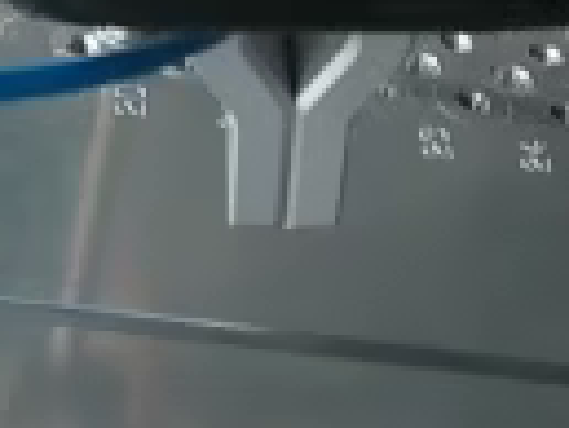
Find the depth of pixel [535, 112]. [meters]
Approximately 0.276 meters.
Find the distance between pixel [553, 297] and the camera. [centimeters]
Pixel [553, 297] sits about 23.7 centimeters away.
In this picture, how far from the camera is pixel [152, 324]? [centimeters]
Estimated at 21.0 centimeters.
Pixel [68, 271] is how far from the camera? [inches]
About 8.4 inches from the camera.
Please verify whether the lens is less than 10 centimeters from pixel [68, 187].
no
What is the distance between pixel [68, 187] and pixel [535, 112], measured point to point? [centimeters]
I'd say 10.2 centimeters.
